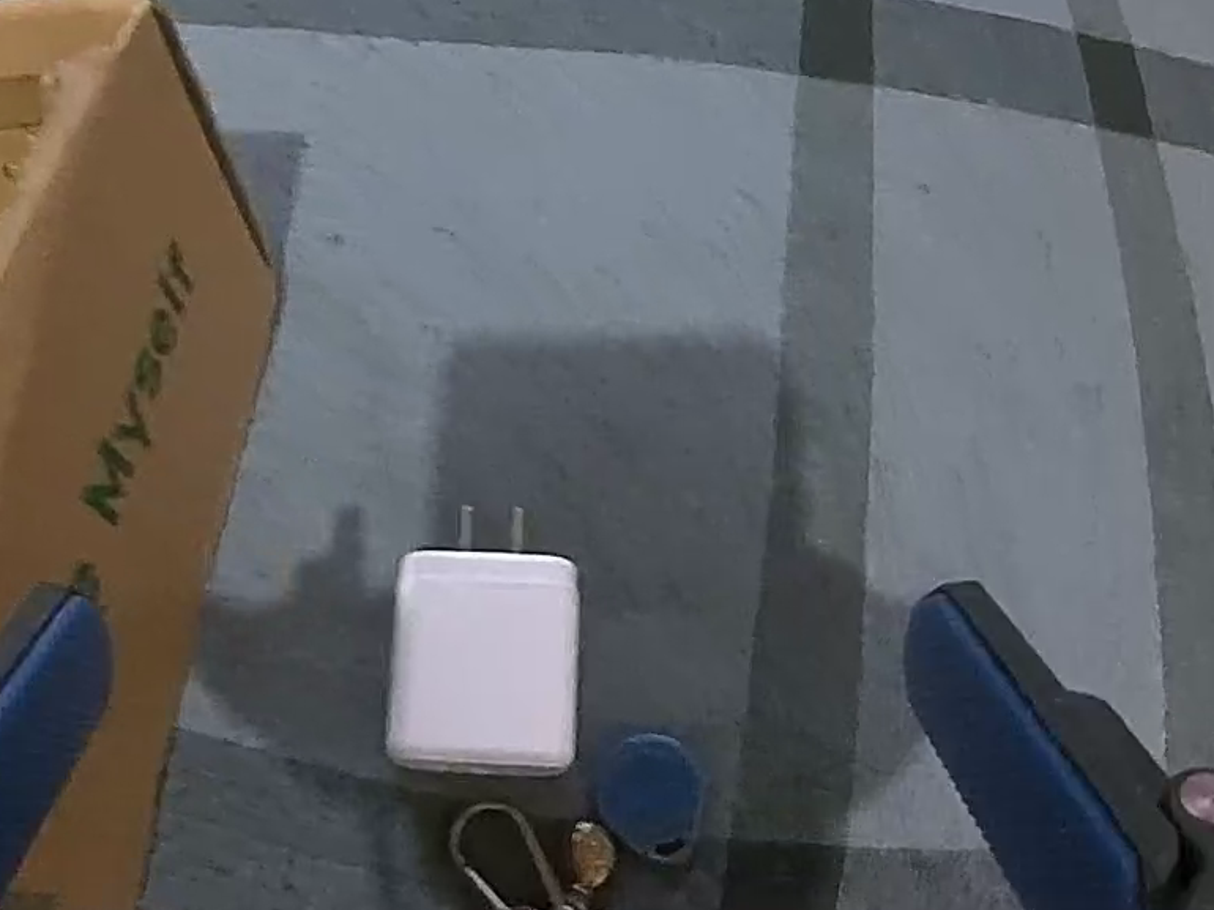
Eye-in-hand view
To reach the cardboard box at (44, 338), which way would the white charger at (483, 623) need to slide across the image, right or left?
Left.

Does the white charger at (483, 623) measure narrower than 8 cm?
Yes.

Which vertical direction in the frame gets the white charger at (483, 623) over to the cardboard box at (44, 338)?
Up.

